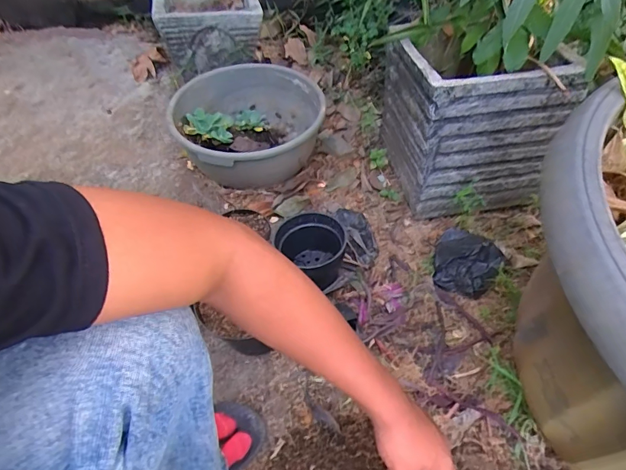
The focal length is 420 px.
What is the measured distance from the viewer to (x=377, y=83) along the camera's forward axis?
1.338m

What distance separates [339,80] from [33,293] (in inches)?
52.54

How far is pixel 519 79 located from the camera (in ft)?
2.477

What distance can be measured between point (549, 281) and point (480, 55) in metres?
0.470

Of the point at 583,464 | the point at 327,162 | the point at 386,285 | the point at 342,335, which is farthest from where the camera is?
the point at 327,162

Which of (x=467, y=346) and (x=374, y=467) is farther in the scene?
(x=467, y=346)

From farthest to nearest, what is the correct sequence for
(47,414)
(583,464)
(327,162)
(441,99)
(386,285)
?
(327,162)
(386,285)
(441,99)
(583,464)
(47,414)

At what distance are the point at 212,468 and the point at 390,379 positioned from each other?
0.245 meters

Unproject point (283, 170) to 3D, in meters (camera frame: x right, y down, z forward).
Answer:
(-0.073, -0.157, 1.021)

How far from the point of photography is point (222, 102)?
4.039 feet

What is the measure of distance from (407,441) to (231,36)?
119.9 centimetres

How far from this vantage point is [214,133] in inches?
43.71

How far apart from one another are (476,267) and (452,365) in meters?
0.219

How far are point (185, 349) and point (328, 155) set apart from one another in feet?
2.895

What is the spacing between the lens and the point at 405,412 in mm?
435

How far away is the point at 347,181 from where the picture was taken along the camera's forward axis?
105.0 cm

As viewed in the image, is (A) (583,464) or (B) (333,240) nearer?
(A) (583,464)

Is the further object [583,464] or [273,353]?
[273,353]

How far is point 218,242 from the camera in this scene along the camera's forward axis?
0.327 m

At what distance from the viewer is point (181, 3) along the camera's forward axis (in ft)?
4.873

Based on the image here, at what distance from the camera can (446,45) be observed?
93.5cm

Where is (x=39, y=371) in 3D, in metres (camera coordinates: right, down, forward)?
(-0.174, 0.087, 0.266)

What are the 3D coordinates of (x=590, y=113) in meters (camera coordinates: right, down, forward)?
(0.297, -0.130, 0.447)
